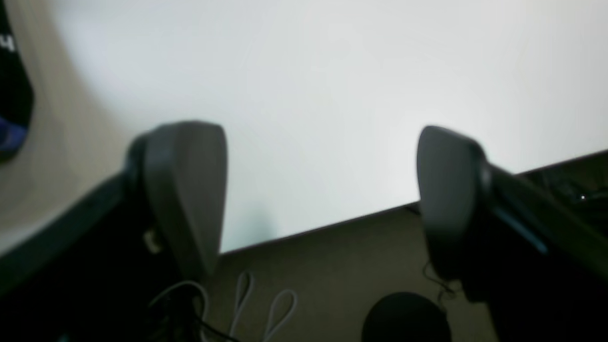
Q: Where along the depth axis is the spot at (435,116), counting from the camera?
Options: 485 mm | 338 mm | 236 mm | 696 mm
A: 236 mm
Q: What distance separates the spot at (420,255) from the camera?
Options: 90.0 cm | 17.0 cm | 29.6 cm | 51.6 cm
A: 90.0 cm
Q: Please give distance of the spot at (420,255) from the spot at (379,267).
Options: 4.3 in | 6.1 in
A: 4.3 in
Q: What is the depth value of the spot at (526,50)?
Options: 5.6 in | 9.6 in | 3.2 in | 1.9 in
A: 9.6 in
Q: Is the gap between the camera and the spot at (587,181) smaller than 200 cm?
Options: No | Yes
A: Yes
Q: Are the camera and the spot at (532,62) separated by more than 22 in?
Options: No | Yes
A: No
